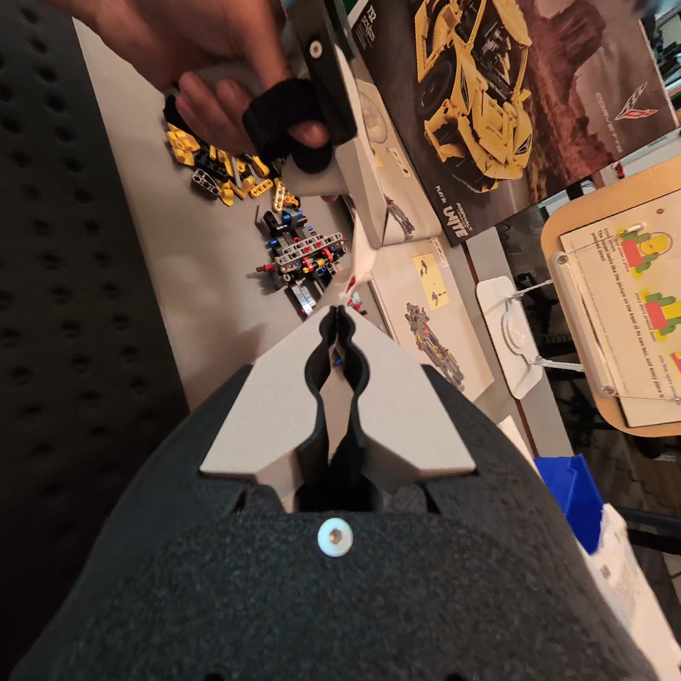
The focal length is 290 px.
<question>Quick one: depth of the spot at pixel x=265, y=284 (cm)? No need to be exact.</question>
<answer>It's 27 centimetres away.</answer>
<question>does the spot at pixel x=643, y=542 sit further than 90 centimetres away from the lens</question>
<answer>Yep.</answer>
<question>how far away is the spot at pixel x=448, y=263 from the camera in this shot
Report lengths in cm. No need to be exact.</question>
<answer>It's 47 centimetres away.</answer>
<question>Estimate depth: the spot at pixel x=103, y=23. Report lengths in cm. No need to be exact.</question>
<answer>It's about 15 centimetres away.</answer>
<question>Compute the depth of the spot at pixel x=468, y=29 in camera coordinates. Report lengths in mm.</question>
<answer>I'd estimate 367 millimetres.</answer>
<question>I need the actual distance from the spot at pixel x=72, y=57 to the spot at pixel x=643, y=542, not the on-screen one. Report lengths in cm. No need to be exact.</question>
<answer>approx 281 centimetres</answer>
